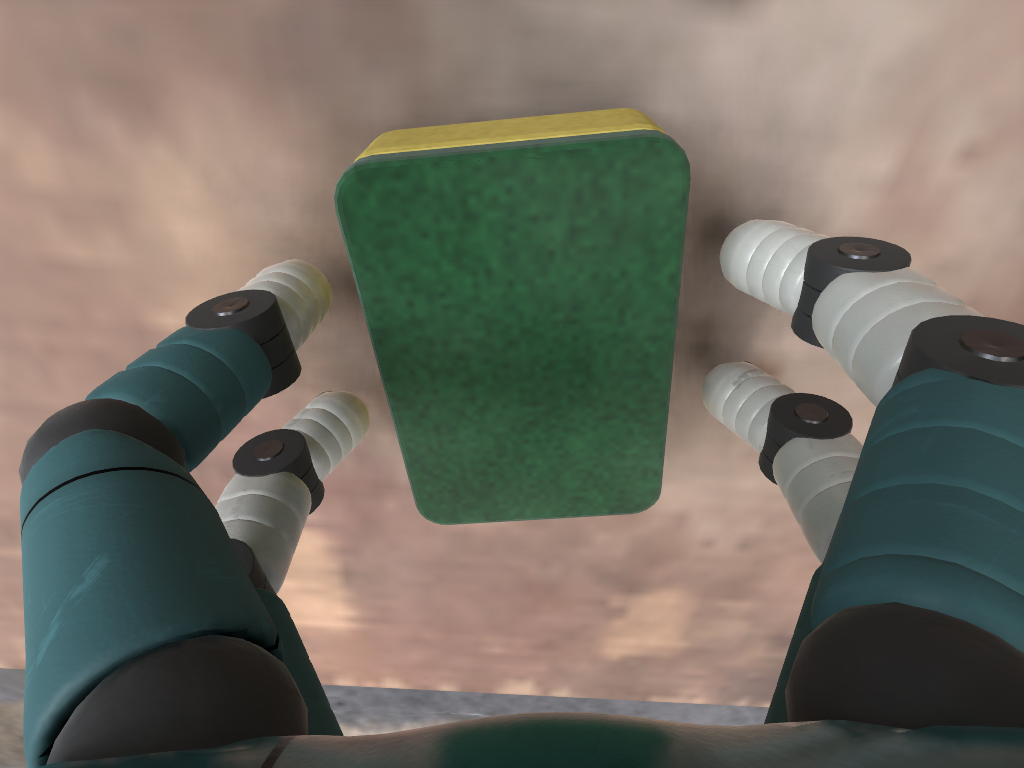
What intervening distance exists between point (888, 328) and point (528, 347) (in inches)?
2.48

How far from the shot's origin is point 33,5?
0.359ft

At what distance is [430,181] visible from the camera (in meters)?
0.097

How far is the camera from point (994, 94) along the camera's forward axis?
0.388ft

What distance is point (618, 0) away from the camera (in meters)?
0.109

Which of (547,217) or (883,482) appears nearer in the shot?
(883,482)

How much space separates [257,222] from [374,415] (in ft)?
0.206

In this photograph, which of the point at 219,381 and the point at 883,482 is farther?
the point at 219,381

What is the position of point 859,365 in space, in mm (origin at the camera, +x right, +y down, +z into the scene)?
(53, -3, 85)

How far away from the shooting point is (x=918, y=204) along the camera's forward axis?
13.2 cm

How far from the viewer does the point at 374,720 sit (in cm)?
30.4

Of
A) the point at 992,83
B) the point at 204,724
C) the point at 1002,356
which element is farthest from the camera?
the point at 992,83

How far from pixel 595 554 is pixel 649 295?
126 mm

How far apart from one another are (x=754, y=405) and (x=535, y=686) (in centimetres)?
19.9

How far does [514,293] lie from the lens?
0.361 feet

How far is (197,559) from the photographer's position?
0.055 metres

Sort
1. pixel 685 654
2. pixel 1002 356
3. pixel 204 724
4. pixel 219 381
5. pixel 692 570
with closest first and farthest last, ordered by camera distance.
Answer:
pixel 204 724 → pixel 1002 356 → pixel 219 381 → pixel 692 570 → pixel 685 654

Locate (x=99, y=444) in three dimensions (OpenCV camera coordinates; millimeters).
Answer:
(-51, 7, 68)

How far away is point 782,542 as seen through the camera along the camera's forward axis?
20.2 centimetres

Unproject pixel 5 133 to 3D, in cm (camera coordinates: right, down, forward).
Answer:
(-11.3, -5.6, 12.3)

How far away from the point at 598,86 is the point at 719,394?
0.076 meters

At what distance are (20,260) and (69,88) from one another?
49mm
